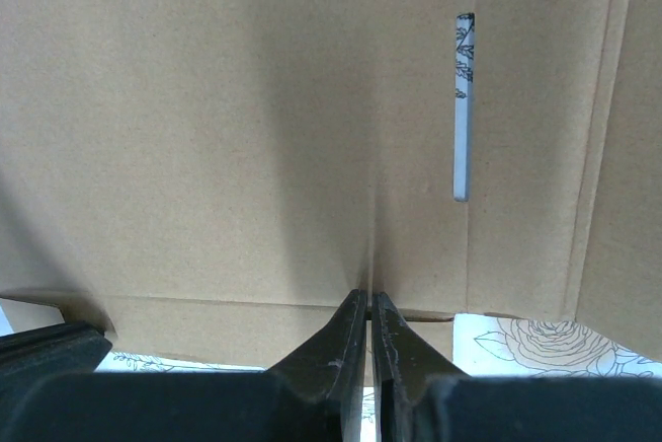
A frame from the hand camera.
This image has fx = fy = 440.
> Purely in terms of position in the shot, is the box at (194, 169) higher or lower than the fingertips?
higher
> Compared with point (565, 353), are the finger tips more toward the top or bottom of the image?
top
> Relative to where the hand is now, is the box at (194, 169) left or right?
left
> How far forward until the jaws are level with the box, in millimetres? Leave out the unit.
28
